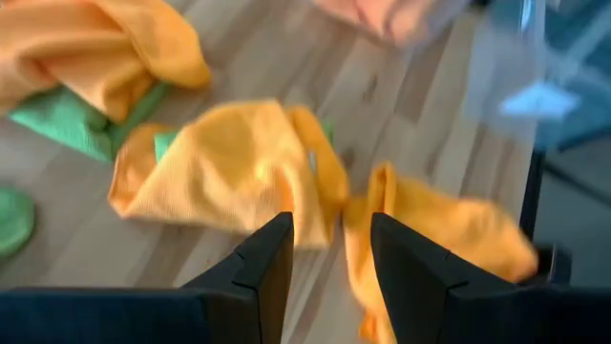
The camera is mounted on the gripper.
### What distance along the pointing axis separates the jaws from the orange microfiber towel at (249, 165)?
~20.2 centimeters

### Would you say the green towel at (15, 202) is left or right of the gripper?
Left

### Camera-to-green towel at (15, 202) range?
~29.6 centimeters

